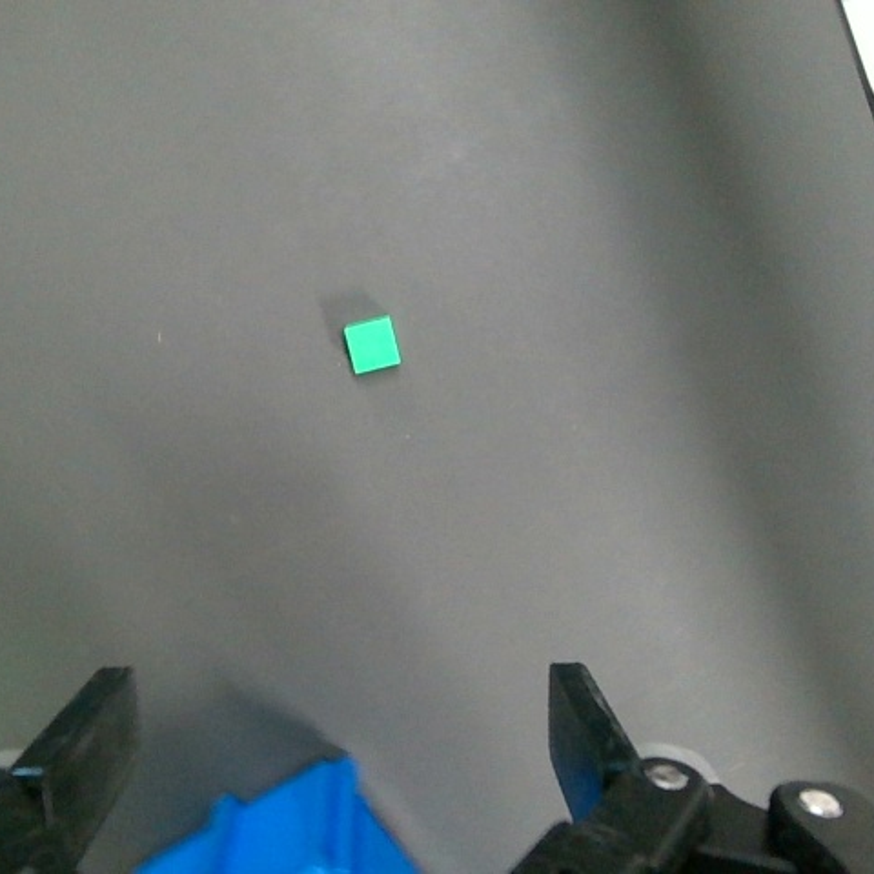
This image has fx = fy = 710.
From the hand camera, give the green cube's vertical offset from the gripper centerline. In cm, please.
Up 10.0 centimetres.
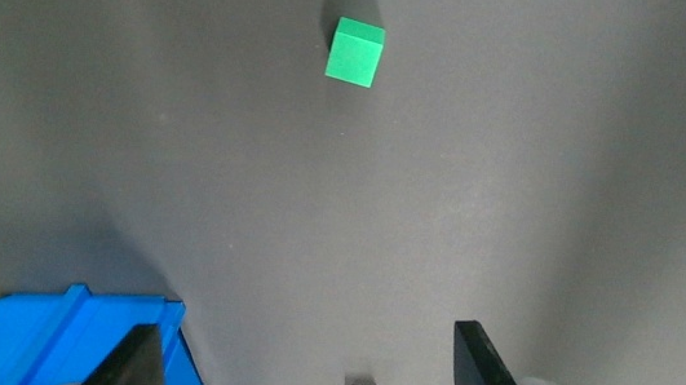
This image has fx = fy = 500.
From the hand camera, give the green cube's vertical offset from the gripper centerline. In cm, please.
Up 13.2 centimetres.
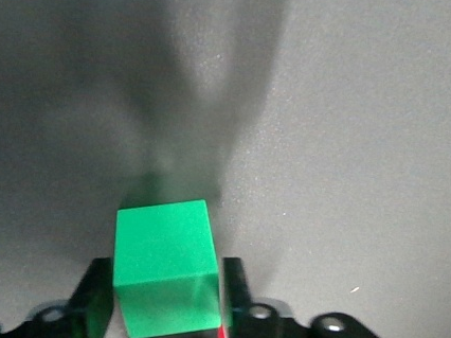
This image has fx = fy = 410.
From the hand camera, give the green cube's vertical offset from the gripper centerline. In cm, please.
Up 2.3 centimetres.
